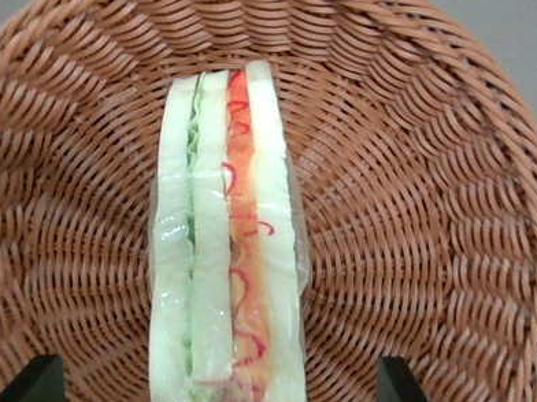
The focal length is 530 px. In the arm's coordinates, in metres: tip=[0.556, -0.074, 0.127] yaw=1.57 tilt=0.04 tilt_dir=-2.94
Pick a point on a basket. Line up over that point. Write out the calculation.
Basket: at (434, 208)
Where the gripper would land: (224, 365)
Error right in the picture ≈ 0.098 m
Error up in the picture ≈ 0.030 m
Picture right, in the arm's axes = (cos(yaw), sin(yaw)) = (cos(1.57), sin(1.57)) = (0.001, 1.000)
Picture up, in the arm's axes = (-sin(yaw), cos(yaw)) = (-1.000, 0.001)
Move = error right · picture right + error up · picture up = 0.098 · (0.001, 1.000) + 0.030 · (-1.000, 0.001) = (-0.030, 0.098) m
Goal = tip + move = (0.556, -0.074) + (-0.030, 0.098) = (0.526, 0.024) m
Length of the move = √((-0.030)² + 0.098²) = 0.102 m
Lined up already (within 0.02 m)? 0.102 ≥ 0.02, so no
